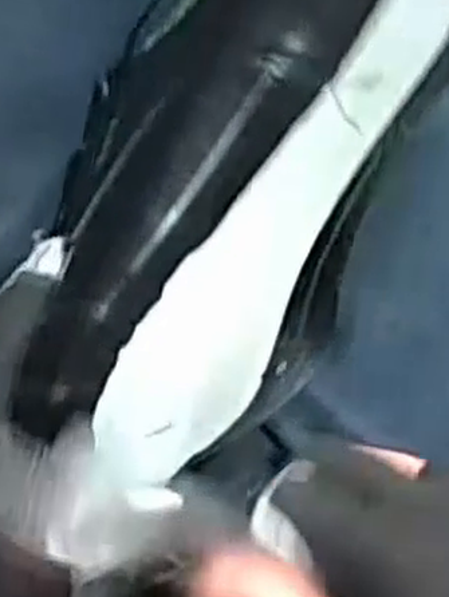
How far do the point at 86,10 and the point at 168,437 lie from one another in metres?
0.147

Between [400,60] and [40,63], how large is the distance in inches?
4.71

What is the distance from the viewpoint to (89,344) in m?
0.306

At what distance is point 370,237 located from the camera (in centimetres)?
36.0

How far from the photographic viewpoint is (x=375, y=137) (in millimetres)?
343

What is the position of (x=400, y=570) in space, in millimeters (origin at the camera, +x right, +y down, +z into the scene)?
(51, 79, 308)

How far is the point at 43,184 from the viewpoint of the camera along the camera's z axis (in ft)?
1.189

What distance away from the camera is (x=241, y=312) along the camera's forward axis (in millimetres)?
345

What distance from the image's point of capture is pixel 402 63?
331mm

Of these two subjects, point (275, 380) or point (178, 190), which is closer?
point (178, 190)

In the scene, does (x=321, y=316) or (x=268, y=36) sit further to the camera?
(x=321, y=316)

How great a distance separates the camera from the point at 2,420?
12.42 inches

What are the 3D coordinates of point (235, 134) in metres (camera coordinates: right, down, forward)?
(0.003, -0.048, 0.308)

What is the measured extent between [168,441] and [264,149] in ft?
0.331

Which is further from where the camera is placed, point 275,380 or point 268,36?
point 275,380

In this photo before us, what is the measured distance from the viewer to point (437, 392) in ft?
1.256

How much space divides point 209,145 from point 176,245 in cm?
3.1

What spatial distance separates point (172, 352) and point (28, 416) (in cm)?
4.9

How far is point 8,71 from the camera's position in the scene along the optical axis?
0.348 m

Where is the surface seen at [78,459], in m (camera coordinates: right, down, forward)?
(-0.045, 0.049, 0.320)

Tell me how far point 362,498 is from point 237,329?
0.070 m
